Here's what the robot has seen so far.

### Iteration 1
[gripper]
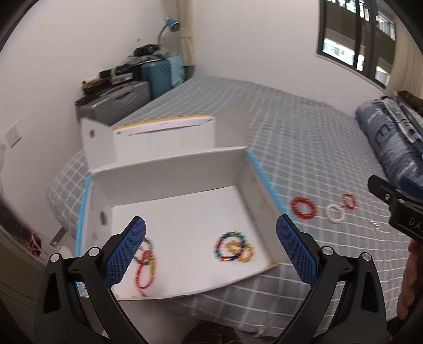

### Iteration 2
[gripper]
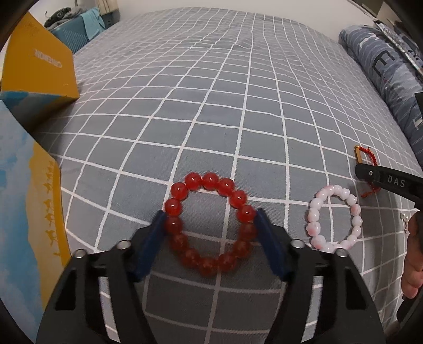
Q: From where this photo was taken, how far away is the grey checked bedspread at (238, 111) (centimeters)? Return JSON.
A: {"estimate_cm": 17.9}
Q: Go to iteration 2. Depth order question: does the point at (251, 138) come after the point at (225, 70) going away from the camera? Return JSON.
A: {"estimate": false}
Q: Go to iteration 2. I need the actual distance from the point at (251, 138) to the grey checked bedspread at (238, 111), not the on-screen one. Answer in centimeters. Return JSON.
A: {"estimate_cm": 4.5}
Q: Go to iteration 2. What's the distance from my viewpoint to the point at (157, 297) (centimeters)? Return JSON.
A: {"estimate_cm": 8.6}
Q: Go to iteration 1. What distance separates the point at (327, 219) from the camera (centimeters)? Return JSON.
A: {"estimate_cm": 34.0}
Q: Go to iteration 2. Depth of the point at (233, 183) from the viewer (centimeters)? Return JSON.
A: {"estimate_cm": 12.7}
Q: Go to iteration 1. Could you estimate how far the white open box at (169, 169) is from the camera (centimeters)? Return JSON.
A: {"estimate_cm": 31.9}
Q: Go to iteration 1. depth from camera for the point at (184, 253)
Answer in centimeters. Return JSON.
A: {"estimate_cm": 29.0}
